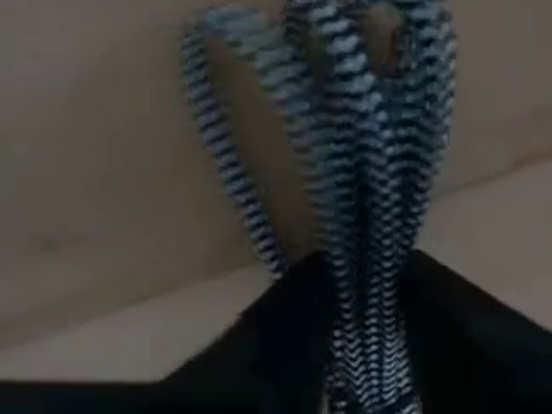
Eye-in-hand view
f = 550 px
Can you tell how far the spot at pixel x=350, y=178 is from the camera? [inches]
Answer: about 3.5 in
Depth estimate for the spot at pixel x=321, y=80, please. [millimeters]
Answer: about 83 mm
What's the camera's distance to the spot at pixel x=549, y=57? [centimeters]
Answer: about 9.6 cm
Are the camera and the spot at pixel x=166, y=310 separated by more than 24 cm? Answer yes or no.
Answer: no
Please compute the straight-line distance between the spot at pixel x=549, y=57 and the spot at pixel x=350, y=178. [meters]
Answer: about 0.045 m
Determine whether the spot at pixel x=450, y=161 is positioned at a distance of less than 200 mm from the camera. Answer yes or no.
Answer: yes
